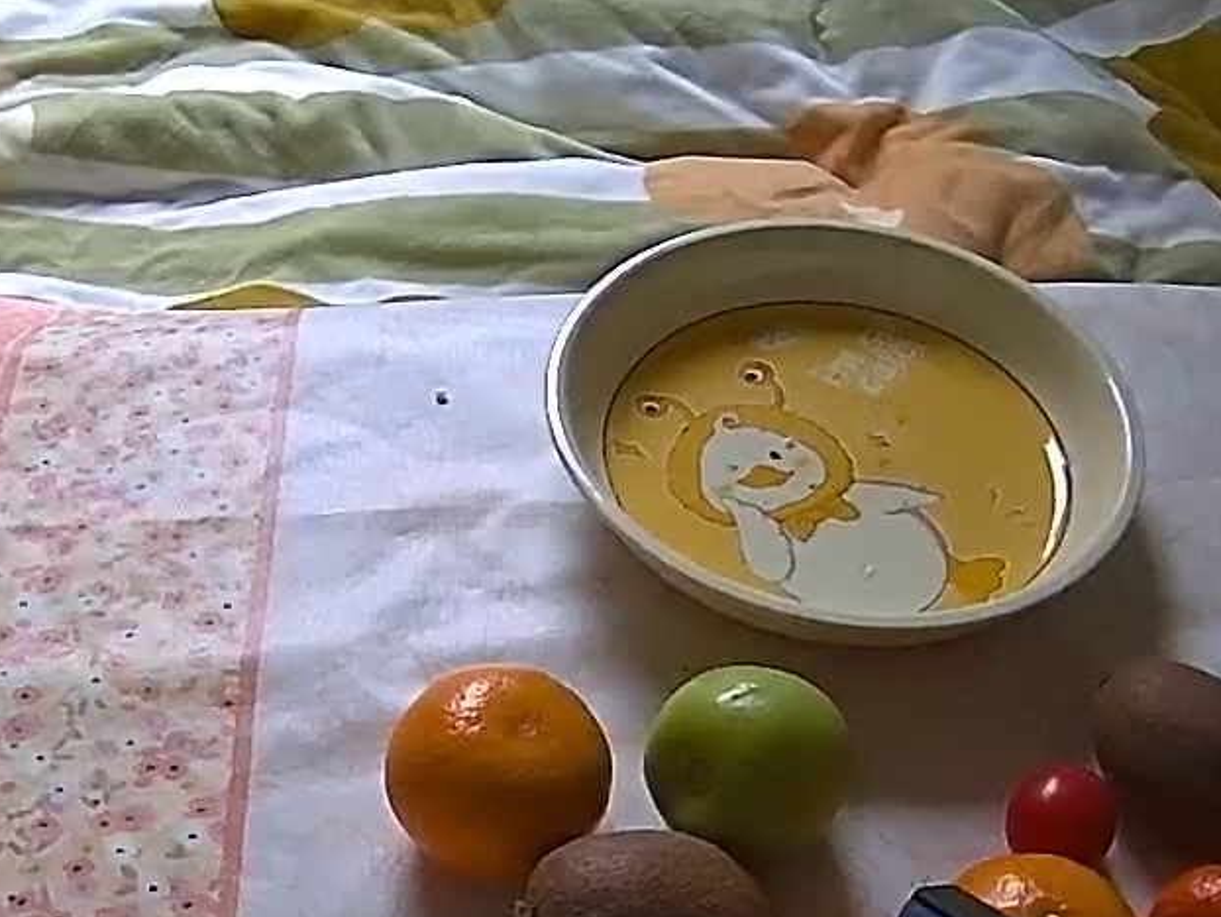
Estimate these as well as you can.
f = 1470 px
Prompt: To stack the green apple on top of the kiwi, which way across the picture must the green apple be moved, left or right? Format: JSON
Response: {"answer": "right"}

Prompt: Working left-to-right across the frame, which of the kiwi and the green apple gets handled last, the green apple or the kiwi? Format: JSON
Response: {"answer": "the kiwi"}

